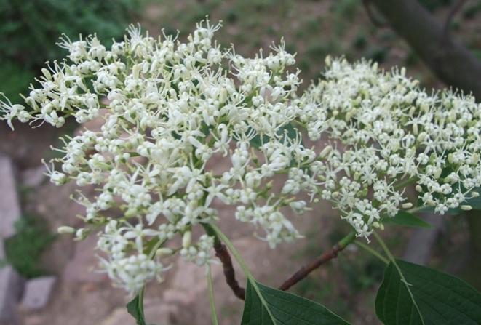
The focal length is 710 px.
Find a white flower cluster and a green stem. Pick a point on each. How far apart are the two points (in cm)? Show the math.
White flower cluster: at (391, 143), depth ≈ 29.7 cm
Green stem: at (240, 261), depth ≈ 29.1 cm
Difference in the image plane ≈ 8.0 cm
Depth difference = 29.7 - 29.1 = 0.6 cm
Distance = sqrt(difference in the image plane^2 + depth difference^2) = sqrt(8.0^2 + 0.6^2) = 8.0 cm
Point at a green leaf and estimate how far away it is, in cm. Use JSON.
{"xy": [407, 220], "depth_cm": 30.5}
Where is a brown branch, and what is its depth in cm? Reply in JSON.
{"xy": [317, 262], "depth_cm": 32.3}
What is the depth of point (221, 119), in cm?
27.6
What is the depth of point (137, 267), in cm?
24.8
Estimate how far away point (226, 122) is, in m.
0.279
